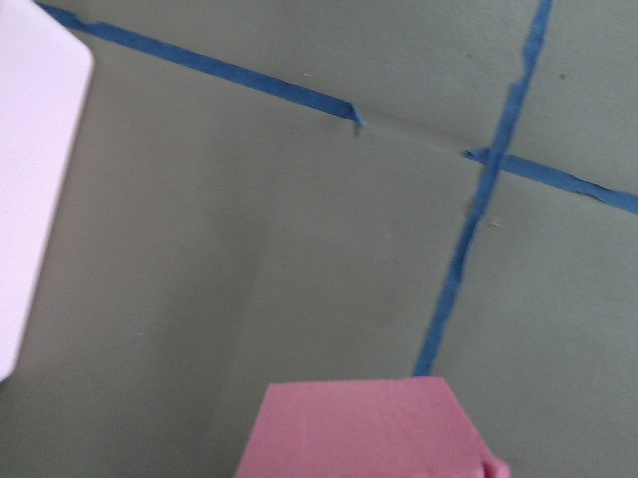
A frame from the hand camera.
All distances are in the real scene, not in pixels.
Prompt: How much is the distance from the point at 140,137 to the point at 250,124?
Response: 7.1 cm

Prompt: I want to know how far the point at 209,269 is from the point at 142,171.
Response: 7.5 cm

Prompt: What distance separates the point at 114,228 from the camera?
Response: 29.4 cm

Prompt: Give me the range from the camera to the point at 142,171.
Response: 29.1 cm

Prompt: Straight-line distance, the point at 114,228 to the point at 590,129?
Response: 29.7 cm

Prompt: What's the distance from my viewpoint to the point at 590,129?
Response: 27.1 cm

